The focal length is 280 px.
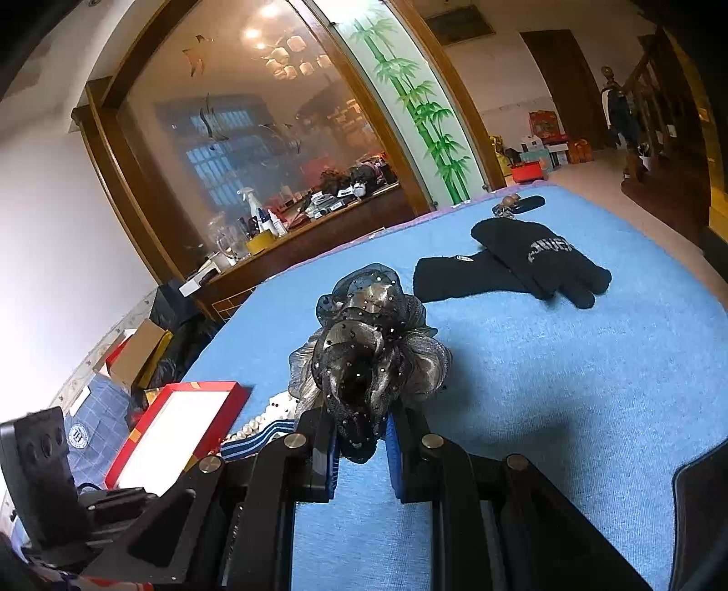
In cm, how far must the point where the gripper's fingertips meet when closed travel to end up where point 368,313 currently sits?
3.9

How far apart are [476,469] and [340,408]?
48 millimetres

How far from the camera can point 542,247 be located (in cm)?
25.0

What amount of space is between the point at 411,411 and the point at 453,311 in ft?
0.78

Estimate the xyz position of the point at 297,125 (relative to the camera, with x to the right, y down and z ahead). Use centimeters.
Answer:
(-22.3, -68.6, 82.8)

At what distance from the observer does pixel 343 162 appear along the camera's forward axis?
2.872 ft

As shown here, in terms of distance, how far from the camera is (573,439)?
0.431 feet

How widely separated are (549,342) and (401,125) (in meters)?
0.84

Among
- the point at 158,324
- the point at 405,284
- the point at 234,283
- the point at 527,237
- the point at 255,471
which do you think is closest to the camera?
the point at 255,471

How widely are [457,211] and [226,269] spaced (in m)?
0.92

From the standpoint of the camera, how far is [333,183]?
84.5 centimetres

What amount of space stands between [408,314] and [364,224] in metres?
0.76

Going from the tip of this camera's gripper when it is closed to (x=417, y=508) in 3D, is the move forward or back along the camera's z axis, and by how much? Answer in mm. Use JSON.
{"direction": "forward", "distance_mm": 23}

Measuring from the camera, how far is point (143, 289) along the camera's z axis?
141.3 cm

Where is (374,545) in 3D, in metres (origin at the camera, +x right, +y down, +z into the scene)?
(0.010, 0.156, 0.140)

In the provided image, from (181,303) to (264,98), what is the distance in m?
1.11

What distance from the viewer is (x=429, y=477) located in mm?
67

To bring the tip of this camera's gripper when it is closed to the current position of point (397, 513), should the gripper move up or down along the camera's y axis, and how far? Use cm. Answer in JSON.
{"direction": "down", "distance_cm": 10.1}

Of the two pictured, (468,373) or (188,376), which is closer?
(468,373)

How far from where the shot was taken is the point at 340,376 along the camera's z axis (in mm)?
92

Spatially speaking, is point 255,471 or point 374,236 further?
point 374,236

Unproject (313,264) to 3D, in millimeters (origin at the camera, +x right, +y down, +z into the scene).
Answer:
(-124, -133, 735)

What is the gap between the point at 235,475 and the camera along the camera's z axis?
0.07 metres

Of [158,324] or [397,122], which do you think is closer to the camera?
[397,122]

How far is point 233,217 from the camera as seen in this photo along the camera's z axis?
1.19 meters

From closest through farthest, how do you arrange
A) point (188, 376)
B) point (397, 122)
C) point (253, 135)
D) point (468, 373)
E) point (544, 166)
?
point (468, 373) < point (188, 376) < point (397, 122) < point (253, 135) < point (544, 166)

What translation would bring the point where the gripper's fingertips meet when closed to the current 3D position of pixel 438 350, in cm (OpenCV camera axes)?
(3.8, -1.8, 0.4)
